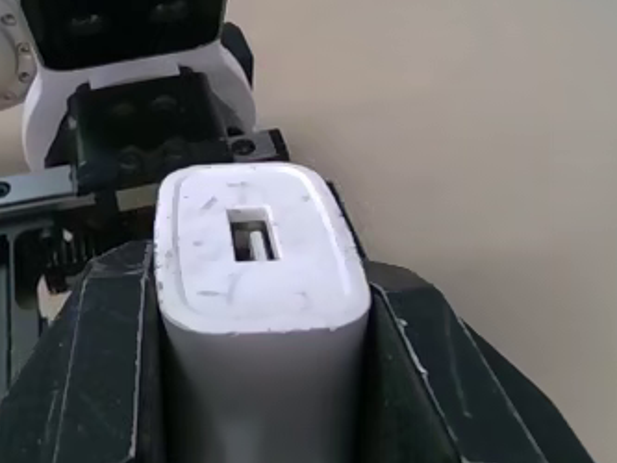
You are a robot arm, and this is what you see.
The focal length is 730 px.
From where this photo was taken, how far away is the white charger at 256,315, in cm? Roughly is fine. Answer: 7 centimetres.
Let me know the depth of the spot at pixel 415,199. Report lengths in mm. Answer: 281 millimetres.
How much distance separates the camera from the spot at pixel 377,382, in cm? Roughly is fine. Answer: 8 centimetres.
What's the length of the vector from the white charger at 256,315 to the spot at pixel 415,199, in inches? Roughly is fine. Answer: 8 inches.
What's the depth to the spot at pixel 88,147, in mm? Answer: 166 millimetres.
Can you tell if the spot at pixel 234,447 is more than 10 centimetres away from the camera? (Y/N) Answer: N.
